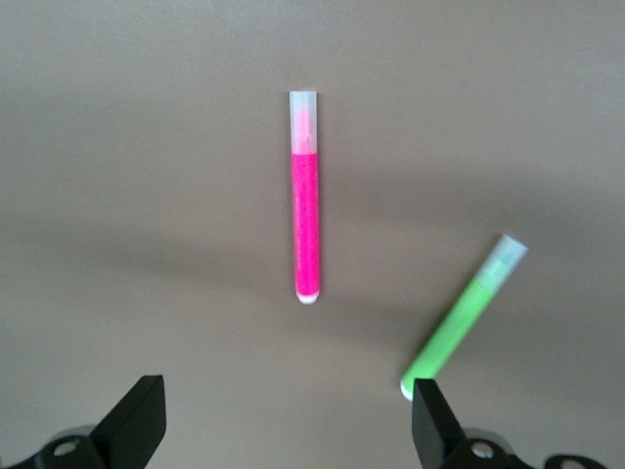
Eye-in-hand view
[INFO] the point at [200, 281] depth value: 29.4 cm
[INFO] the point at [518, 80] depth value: 23.4 cm
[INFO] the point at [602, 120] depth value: 23.7 cm
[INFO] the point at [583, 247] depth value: 26.2 cm
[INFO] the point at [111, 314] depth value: 30.9 cm
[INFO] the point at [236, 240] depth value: 28.2 cm
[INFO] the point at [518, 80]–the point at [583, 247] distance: 11.2 cm
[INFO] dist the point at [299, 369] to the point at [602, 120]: 24.9 cm
